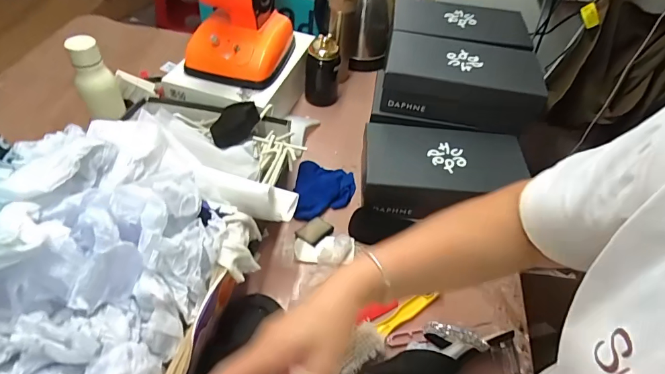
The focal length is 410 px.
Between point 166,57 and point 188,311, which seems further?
point 166,57

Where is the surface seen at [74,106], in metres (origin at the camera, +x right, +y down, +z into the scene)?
(-0.648, -0.201, 1.026)

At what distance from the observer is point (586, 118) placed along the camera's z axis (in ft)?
3.426

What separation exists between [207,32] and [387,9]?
16.62 inches

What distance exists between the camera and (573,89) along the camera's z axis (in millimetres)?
996

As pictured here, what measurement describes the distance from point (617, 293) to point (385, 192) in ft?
1.514

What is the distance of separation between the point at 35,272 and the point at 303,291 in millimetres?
347

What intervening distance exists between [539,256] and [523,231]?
1.18 inches

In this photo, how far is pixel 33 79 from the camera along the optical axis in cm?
96.9

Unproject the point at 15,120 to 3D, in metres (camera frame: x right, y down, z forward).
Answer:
(-0.746, -0.156, 0.964)

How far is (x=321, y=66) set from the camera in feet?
2.950

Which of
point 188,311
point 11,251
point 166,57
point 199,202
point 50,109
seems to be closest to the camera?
point 11,251

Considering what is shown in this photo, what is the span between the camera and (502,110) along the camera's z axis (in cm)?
79.6

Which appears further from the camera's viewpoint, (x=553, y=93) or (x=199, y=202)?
(x=553, y=93)

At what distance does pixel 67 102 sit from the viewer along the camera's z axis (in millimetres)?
1016

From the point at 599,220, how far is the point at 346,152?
62.3 centimetres

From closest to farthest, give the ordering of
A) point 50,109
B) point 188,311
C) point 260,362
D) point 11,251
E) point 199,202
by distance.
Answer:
point 260,362 → point 11,251 → point 188,311 → point 199,202 → point 50,109

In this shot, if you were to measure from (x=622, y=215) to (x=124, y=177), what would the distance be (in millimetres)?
530

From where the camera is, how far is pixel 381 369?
0.525 metres

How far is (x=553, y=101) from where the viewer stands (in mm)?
1014

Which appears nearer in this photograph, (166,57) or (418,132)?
(418,132)

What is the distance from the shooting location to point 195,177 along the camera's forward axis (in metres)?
0.573

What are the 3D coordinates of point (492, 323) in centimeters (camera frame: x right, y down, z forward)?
(25.2, 21.4, 64.4)
